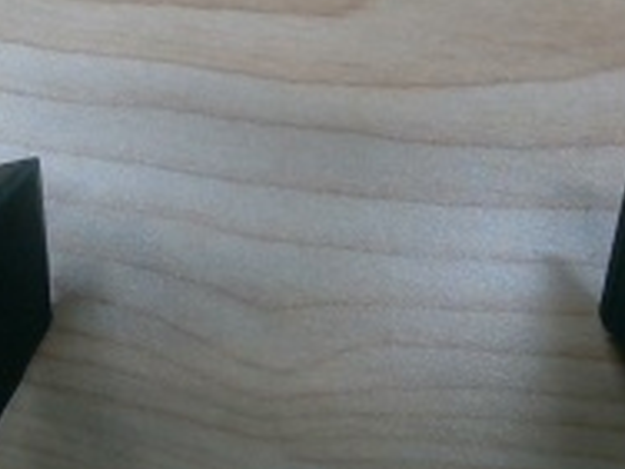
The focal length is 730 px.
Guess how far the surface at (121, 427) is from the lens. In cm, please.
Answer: 12.5 cm.
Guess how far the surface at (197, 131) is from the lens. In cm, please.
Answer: 14.0 cm.
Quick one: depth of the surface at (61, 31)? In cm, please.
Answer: 14.4 cm.
